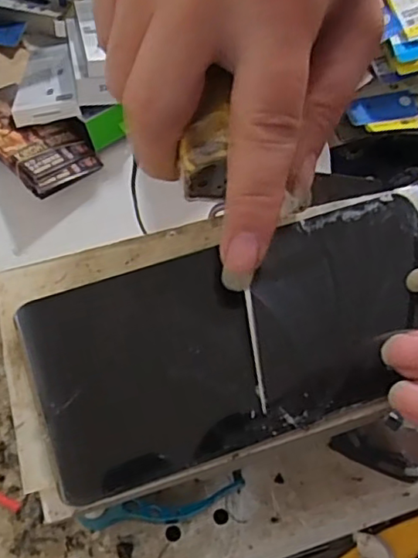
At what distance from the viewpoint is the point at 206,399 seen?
183 mm

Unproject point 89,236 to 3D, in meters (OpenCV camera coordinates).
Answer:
(-0.194, -0.067, 0.909)

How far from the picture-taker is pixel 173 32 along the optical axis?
184 millimetres

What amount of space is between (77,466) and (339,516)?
111mm

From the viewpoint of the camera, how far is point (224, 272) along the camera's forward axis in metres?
0.19

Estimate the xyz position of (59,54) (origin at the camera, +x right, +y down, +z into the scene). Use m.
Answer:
(-0.249, -0.370, 0.953)

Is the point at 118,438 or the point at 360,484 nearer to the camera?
the point at 118,438

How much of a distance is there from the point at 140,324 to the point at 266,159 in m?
0.07

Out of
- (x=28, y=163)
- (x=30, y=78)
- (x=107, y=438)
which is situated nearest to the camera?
(x=107, y=438)

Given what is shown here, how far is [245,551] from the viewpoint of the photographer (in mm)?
211

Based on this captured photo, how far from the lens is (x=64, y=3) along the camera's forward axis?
1073 millimetres

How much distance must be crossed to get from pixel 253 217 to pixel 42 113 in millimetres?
752

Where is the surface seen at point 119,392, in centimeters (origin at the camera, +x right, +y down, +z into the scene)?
(-2.9, 3.7, 18.2)

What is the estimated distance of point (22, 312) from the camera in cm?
19.2

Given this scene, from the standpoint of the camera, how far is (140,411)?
0.590 ft

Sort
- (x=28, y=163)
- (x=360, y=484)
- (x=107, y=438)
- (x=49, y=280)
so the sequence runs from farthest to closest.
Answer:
(x=28, y=163) → (x=360, y=484) → (x=49, y=280) → (x=107, y=438)

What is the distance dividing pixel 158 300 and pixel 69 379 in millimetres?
41

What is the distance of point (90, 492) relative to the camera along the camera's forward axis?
16.6 centimetres

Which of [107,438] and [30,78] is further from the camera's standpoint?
[30,78]

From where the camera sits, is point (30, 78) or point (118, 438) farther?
point (30, 78)

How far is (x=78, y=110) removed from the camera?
2.796 ft

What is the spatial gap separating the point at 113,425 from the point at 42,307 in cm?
4.9

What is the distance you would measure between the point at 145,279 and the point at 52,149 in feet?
2.35
